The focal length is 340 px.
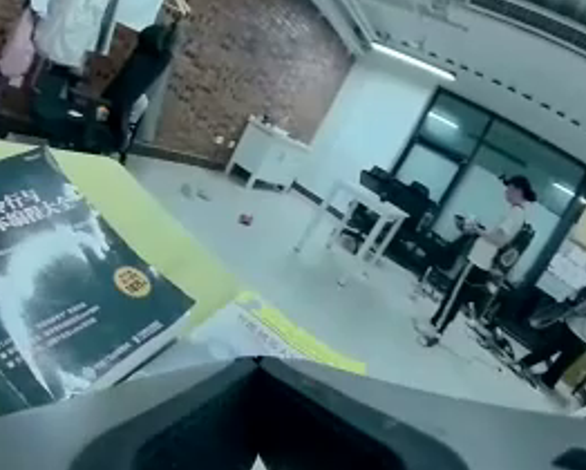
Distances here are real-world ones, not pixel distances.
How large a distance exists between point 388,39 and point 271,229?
12.128 ft

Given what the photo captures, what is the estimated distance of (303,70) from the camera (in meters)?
4.35

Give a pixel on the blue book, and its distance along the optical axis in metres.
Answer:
(32, 289), 0.212 metres

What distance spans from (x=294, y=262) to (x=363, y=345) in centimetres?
90.7

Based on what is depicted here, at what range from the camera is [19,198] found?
26.3cm

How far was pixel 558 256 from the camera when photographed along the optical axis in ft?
14.24

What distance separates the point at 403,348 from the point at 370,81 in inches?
167.24

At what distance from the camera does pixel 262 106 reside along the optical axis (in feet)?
13.49

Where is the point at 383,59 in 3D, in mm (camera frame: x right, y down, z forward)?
(1541, -2831, 5042)

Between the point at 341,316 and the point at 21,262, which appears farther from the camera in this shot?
the point at 341,316

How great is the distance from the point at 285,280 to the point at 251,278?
1.057 ft

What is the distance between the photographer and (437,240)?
15.237 feet

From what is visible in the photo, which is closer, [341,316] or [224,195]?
[341,316]

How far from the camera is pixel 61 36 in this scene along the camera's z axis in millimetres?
1477

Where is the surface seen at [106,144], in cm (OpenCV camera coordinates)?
(-105.8, -50.7, 168.6)

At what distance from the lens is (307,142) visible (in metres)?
5.51

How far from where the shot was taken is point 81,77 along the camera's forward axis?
175.3 cm
